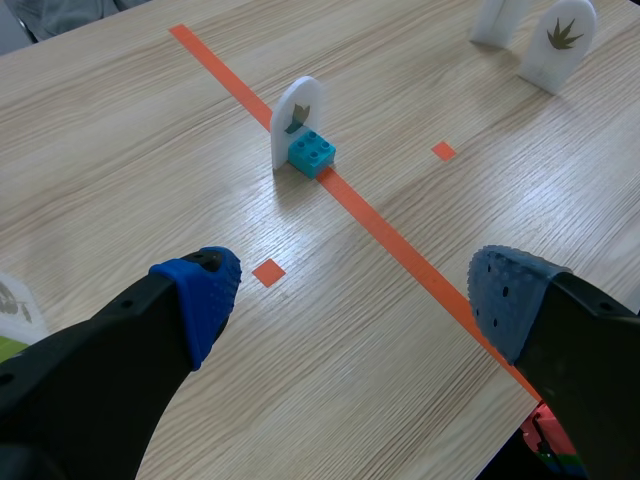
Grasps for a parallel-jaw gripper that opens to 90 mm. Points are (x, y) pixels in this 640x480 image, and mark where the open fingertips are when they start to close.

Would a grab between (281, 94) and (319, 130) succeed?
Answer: Yes

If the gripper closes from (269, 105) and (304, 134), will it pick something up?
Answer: Yes

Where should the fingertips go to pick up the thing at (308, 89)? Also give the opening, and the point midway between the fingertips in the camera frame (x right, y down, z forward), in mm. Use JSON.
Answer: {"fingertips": [[251, 128], [336, 96]], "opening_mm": 83, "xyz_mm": [-24, -118, 338]}

